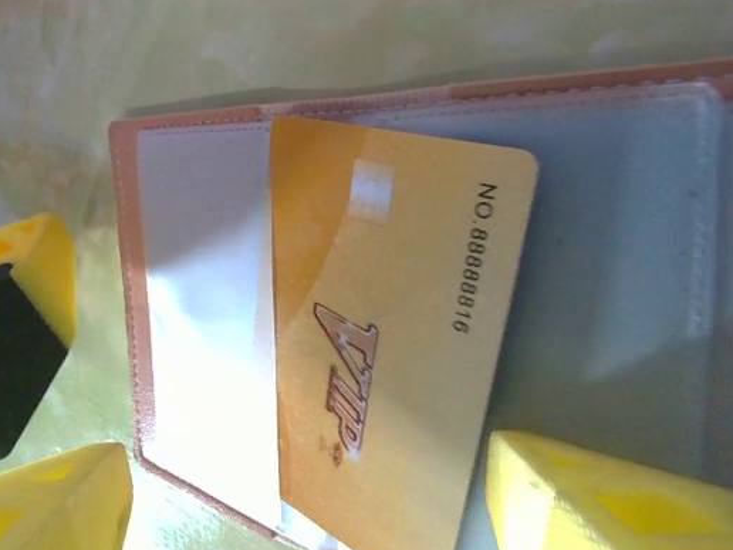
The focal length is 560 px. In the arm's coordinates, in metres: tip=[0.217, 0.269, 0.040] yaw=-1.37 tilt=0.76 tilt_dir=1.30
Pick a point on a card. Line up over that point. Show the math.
Card: at (401, 228)
Going straight down, the gripper lands at: (377, 420)
Gap right in the picture ≈ 0.007 m
Gap up in the picture ≈ 0.038 m
Picture right, in the arm's axes = (cos(yaw), sin(yaw)) = (cos(-1.37), sin(-1.37)) = (0.199, -0.980)
Picture up, in the arm's axes = (-sin(yaw), cos(yaw)) = (0.980, 0.199)
Move = gap right × picture right + gap up × picture up = 0.007 × (0.199, -0.980) + 0.038 × (0.980, 0.199) = (0.039, 0.001) m
Goal = tip + move = (0.217, 0.269) + (0.039, 0.001) = (0.256, 0.270) m
Distance to move = √(0.039² + 0.001²) = 0.039 m
Lined up already (within 0.02 m)? 0.039 ≥ 0.02, so no
